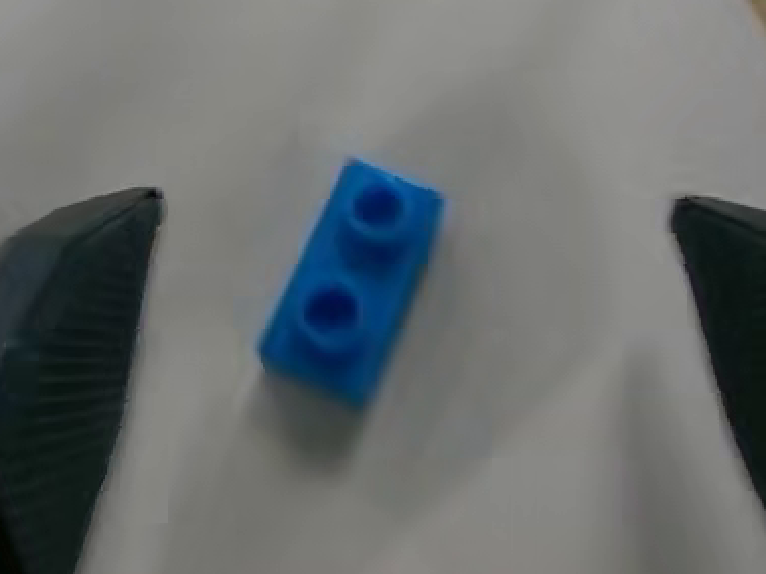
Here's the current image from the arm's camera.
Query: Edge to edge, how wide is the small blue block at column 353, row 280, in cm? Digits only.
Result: 1.7
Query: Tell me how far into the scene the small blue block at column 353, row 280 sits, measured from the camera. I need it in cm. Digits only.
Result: 11.5
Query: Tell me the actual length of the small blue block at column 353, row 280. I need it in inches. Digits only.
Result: 1.3
